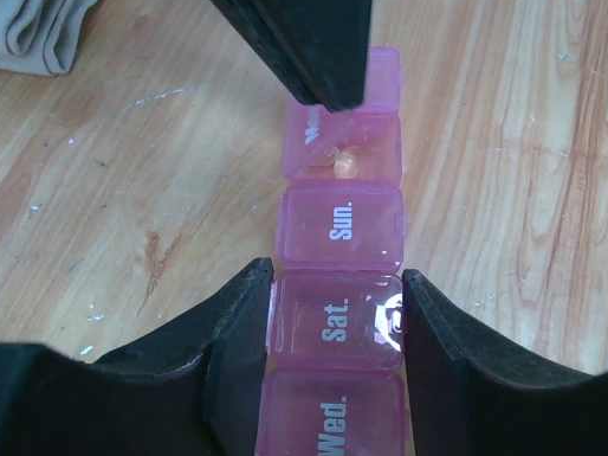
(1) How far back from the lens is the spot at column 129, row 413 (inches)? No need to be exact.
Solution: 2in.
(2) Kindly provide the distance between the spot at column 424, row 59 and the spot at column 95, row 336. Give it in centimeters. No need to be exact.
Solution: Straight line: 17cm.
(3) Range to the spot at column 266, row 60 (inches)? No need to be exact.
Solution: 4in or so.
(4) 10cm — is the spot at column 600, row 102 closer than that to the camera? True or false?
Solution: false
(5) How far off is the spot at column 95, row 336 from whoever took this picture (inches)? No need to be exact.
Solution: Somewhere near 6in.
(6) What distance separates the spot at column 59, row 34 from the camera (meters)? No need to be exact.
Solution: Depth: 0.19m.
